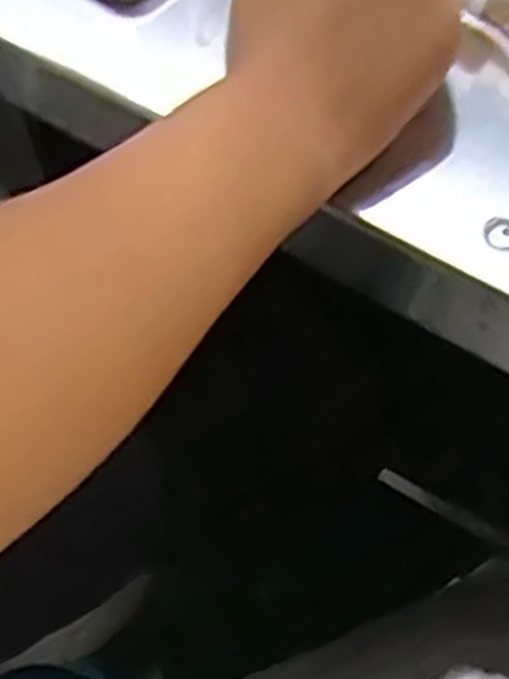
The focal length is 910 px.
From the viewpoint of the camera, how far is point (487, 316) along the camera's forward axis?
32.5 cm

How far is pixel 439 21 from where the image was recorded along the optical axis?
0.337 m

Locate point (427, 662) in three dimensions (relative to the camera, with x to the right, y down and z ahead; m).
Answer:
(0.131, 0.247, 0.660)

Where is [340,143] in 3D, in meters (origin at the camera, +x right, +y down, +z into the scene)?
(0.031, -0.065, 0.324)

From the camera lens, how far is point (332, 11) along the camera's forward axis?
32.1cm

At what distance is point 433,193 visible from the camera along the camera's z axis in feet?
1.429

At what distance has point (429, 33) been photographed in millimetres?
336

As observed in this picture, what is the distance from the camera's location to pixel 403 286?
0.343 metres

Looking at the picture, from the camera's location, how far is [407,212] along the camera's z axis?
44.3cm

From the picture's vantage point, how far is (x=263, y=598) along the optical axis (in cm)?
78.1

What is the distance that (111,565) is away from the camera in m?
0.793
